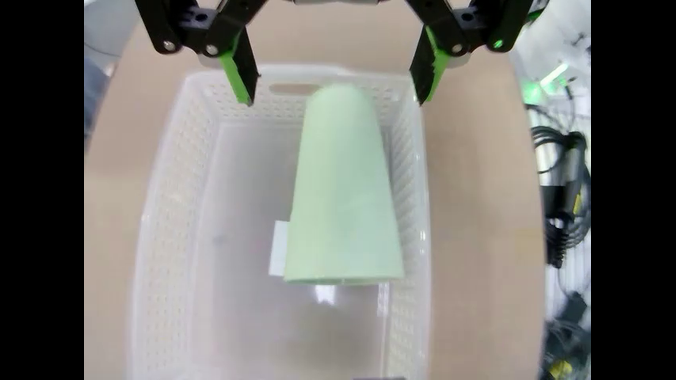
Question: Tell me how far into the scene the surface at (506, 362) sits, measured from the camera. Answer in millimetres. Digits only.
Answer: 223

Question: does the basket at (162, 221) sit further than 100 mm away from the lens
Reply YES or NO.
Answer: YES

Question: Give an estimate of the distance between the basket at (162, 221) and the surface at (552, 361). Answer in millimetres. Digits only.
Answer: 608

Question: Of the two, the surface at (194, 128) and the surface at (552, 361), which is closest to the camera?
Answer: surface at (194, 128)

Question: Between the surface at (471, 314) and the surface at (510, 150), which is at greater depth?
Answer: surface at (510, 150)

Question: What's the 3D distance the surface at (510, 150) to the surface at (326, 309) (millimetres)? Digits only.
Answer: 265

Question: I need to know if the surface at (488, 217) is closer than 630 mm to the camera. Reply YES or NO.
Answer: YES

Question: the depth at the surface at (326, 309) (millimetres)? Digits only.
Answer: 245

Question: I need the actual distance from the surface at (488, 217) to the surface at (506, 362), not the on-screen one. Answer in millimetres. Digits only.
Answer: 165

